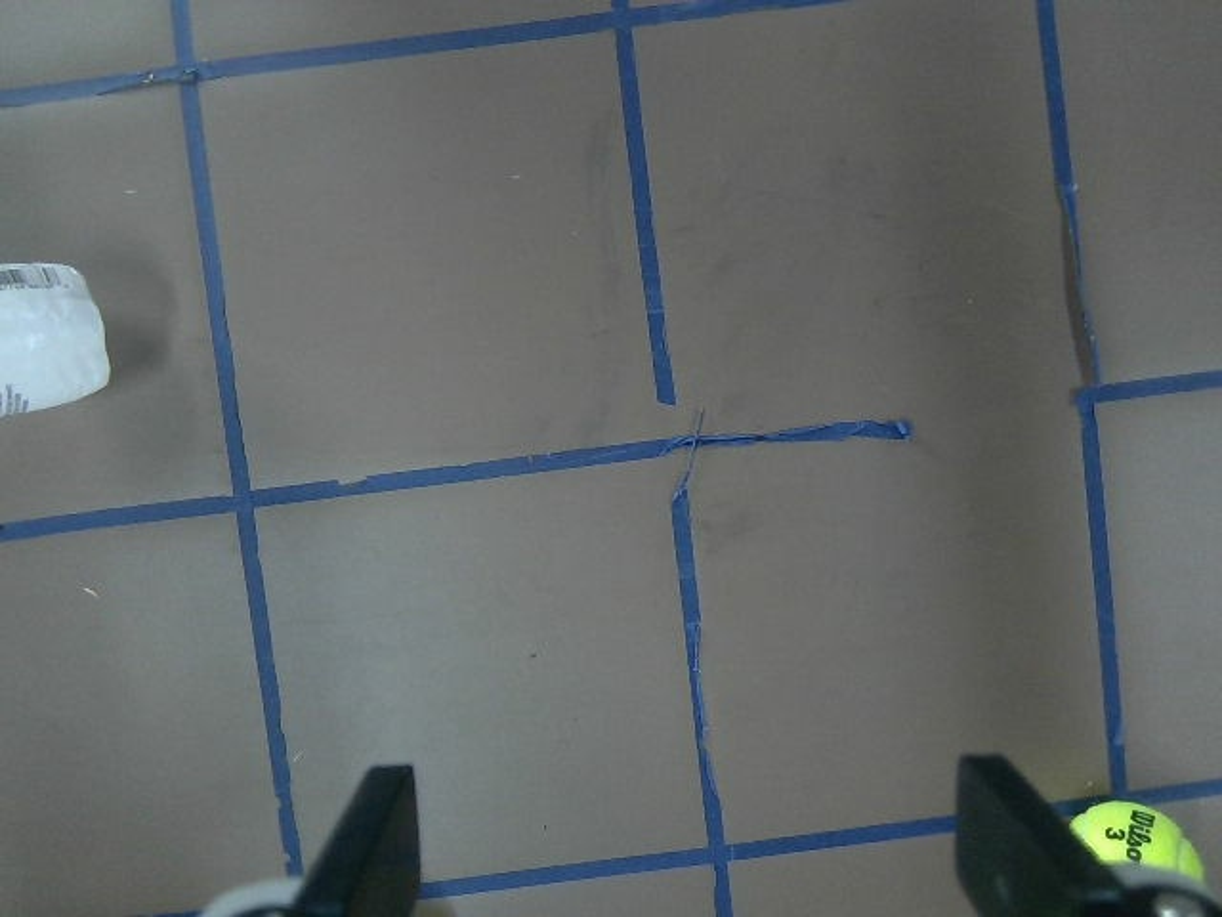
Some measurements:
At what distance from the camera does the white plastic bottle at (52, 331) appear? about 42.8 cm
